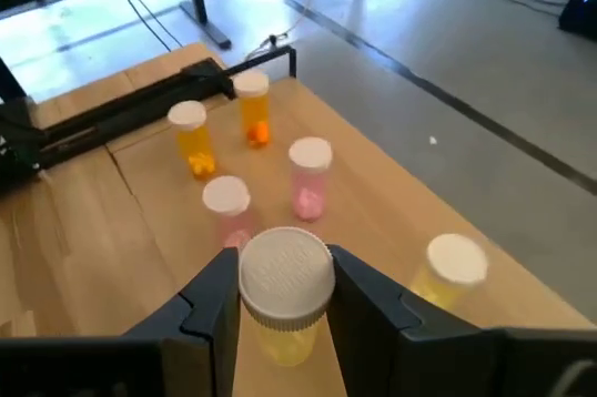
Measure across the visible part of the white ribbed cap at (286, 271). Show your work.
Actual span ~ 2.7 cm
Edges: (286, 226), (286, 331)
Apparent span = 331 - 226 = 105 px
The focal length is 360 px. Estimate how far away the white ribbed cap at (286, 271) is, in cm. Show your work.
Distance from the camera = focal length * actual span / apparent span = 360 * 2.7 / 105 = 9.3 cm
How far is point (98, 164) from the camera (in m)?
0.54
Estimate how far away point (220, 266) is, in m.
0.09
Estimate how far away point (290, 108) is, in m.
0.34
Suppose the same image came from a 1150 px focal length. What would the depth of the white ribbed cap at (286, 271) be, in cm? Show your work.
Distance from the camera = focal length * actual span / apparent span = 1150 * 2.7 / 105 = 29.6 cm
